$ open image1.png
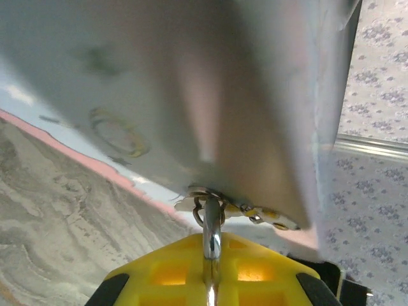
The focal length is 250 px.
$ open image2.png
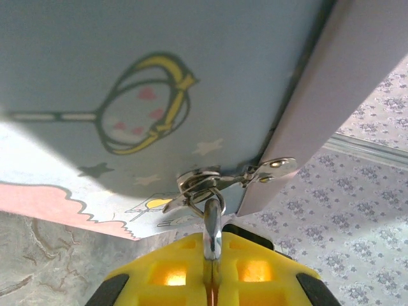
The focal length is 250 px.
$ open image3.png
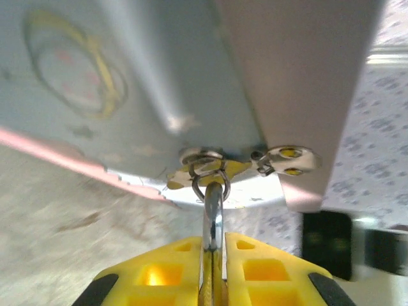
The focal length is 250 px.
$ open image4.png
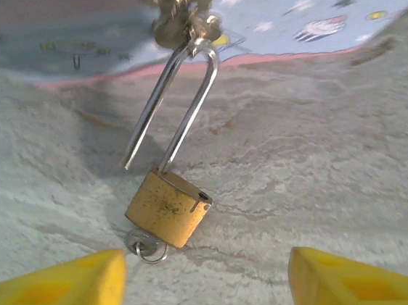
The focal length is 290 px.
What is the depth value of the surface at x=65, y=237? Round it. 13 cm.
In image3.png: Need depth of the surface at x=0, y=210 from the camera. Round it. 9 cm.
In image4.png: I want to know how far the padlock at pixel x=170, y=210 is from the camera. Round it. 12 cm.
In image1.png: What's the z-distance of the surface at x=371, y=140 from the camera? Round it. 75 cm.
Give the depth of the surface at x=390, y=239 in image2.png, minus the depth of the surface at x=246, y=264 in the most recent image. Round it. 55 cm.
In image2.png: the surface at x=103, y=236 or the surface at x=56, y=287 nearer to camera The surface at x=56, y=287.
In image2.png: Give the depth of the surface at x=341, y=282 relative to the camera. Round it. 64 cm.
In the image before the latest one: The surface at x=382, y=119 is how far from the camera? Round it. 60 cm.
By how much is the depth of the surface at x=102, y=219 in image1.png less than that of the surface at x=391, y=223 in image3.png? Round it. 40 cm.
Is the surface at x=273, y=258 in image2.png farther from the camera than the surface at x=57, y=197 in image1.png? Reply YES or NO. NO.
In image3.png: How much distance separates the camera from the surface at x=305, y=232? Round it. 17 cm.
